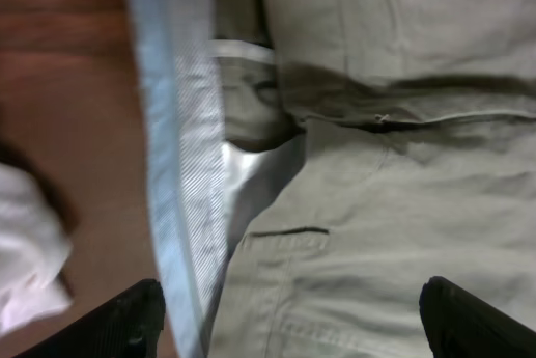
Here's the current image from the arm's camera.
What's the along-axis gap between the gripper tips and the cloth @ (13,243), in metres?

0.050

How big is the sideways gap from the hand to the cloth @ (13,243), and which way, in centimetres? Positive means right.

-12.5

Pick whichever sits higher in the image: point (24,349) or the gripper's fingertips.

the gripper's fingertips

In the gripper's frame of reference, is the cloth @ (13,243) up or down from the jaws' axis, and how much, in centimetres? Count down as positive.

2.0

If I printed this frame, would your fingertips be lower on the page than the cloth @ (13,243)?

yes

